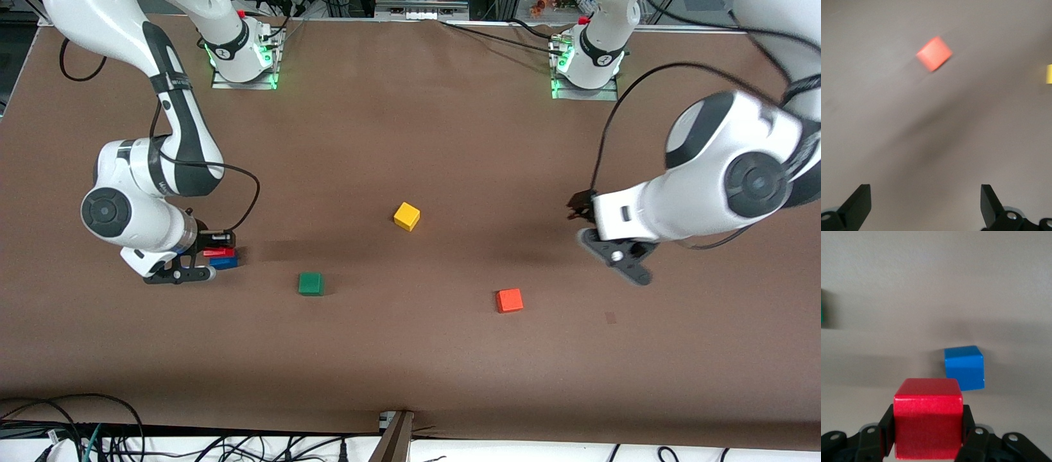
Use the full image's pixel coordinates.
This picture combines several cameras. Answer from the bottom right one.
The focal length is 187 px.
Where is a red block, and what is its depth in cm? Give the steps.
Pixel: (928, 424)
Edge pixels: (894, 419), (962, 419)
Apparent size = 962 - 894 = 68 px
Actual size ≈ 4.9 cm
Distance from the camera = focal length * actual size / apparent size = 187 * 4.9 / 68 = 13.5 cm
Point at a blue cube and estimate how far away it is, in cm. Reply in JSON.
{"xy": [964, 367], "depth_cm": 24.2}
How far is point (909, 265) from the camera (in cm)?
25.0
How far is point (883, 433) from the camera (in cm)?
12.0
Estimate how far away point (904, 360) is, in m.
0.287
